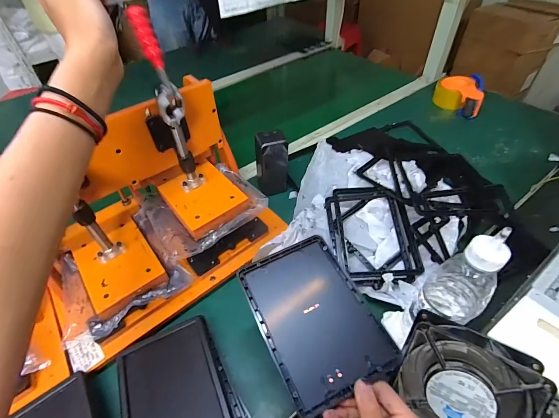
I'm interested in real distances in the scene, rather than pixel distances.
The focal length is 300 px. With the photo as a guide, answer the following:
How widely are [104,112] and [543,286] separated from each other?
490 millimetres

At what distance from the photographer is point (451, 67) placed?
74.65 inches

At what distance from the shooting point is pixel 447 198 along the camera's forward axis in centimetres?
52.1

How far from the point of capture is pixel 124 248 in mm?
479

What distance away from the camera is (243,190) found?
0.502 m

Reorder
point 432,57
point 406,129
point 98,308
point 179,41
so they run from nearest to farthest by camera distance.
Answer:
point 98,308, point 406,129, point 432,57, point 179,41

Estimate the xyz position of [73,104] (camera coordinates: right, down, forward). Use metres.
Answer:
(-0.159, -0.081, 0.225)

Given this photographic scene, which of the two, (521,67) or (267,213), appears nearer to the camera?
(267,213)

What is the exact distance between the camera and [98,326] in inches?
16.47

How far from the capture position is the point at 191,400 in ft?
1.190

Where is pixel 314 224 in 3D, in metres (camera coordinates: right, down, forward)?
(0.063, 0.028, 0.555)

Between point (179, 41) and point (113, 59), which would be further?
point (179, 41)

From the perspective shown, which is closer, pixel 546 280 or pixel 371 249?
pixel 546 280

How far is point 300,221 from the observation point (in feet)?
1.785

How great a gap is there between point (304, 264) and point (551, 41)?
6.596 feet

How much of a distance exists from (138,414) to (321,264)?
277 millimetres

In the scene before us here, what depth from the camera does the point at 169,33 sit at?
149.5 cm

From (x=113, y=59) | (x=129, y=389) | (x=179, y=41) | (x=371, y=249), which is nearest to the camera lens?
(x=113, y=59)

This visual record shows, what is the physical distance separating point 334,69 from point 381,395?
1.171 m

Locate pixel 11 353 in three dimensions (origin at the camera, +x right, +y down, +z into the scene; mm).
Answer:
(-164, 88, 181)

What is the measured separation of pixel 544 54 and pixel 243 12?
1.984m

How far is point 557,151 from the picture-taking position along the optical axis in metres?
0.696

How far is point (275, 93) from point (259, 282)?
2.900 feet
